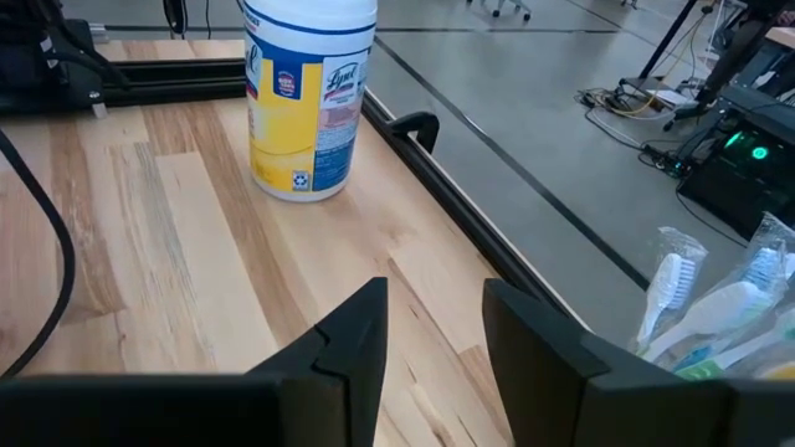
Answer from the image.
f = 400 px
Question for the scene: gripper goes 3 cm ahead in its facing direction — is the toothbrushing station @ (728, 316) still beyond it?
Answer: yes
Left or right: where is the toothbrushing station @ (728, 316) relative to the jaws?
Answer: right
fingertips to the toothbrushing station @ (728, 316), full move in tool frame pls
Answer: right: 14.3 cm; down: 4.9 cm; forward: 6.4 cm
